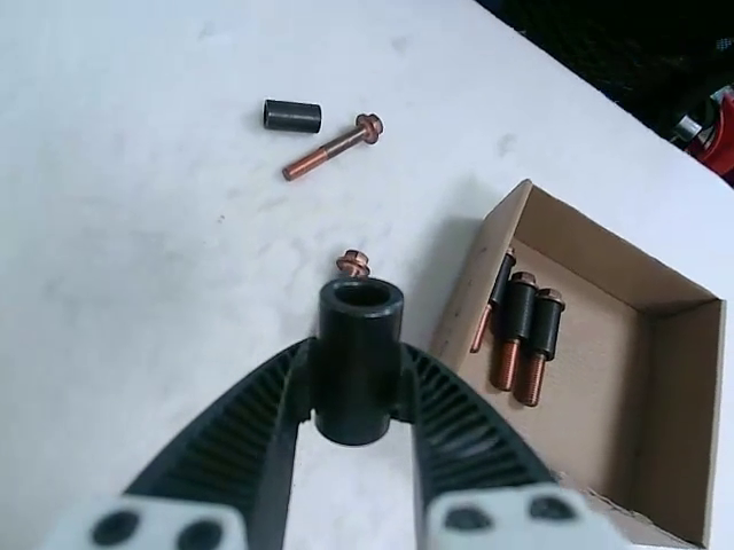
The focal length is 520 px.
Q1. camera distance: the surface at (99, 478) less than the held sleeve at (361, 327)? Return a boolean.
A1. False

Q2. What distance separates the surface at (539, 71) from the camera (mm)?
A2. About 461 mm

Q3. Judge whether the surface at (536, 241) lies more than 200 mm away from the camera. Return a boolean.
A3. True

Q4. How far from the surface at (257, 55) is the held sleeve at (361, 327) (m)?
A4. About 0.32 m

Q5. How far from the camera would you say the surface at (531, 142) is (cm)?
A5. About 42 cm

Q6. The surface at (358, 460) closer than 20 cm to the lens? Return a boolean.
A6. False

